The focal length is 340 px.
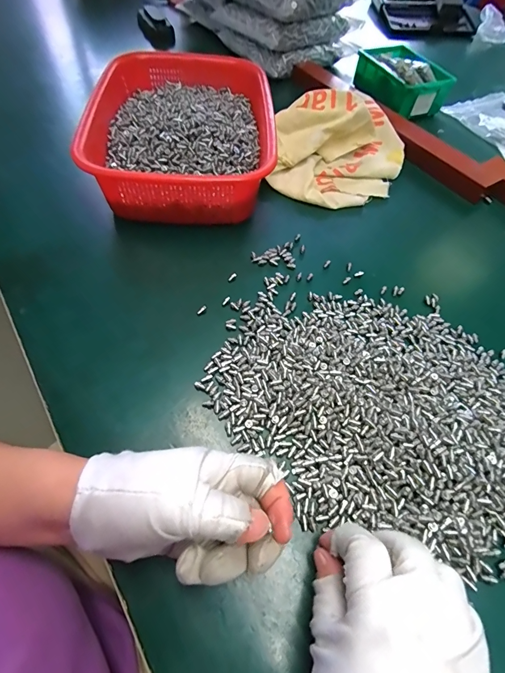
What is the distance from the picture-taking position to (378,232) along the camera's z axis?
1.348 feet

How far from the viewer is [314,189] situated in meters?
0.430

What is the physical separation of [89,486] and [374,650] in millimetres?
155

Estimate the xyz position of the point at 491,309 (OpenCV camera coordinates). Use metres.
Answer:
(0.248, -0.028, 0.353)

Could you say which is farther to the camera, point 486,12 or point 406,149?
point 486,12

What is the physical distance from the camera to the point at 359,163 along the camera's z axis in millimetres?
469

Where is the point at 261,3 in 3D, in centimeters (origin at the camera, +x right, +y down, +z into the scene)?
(1.4, -54.3, 55.5)

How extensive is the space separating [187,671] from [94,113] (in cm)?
50.0

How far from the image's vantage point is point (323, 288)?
0.355 meters

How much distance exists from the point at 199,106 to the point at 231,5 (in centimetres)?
37.0

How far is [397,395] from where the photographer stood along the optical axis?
0.284 meters

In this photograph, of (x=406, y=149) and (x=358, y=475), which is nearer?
(x=358, y=475)

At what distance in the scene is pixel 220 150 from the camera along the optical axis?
38.9 centimetres

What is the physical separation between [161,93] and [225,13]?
305mm

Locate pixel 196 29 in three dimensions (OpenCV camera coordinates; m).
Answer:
(-0.131, -0.716, 0.794)

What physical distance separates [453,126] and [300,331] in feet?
1.636

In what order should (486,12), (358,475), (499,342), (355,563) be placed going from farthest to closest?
1. (486,12)
2. (499,342)
3. (358,475)
4. (355,563)

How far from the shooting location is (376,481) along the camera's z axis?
25.0 cm

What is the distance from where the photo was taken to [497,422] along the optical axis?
0.906 ft

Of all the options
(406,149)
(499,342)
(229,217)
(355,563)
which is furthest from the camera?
(406,149)

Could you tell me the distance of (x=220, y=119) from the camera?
41.8cm

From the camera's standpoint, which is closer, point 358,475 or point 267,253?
point 358,475

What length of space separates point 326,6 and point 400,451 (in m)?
0.711
